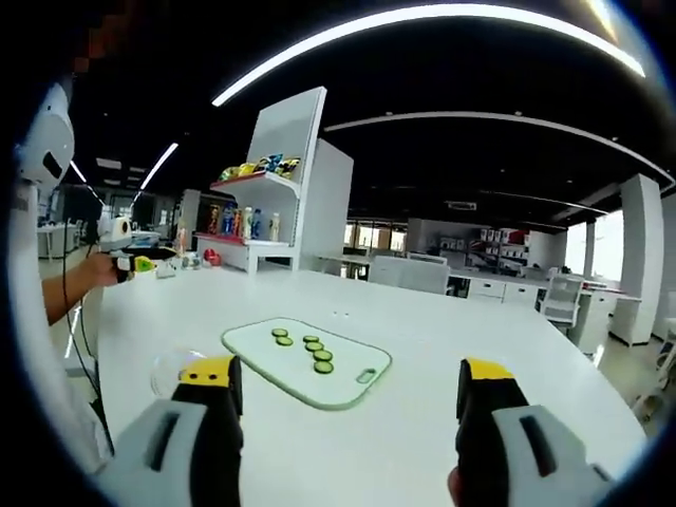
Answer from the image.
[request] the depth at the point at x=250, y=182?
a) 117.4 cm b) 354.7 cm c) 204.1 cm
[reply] a) 117.4 cm
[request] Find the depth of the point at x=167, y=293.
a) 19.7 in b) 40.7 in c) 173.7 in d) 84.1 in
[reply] a) 19.7 in
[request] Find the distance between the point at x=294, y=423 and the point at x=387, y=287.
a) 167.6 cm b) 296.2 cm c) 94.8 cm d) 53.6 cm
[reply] c) 94.8 cm
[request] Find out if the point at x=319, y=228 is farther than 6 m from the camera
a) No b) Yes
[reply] a) No
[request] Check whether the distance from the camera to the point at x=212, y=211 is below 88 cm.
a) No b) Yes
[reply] a) No
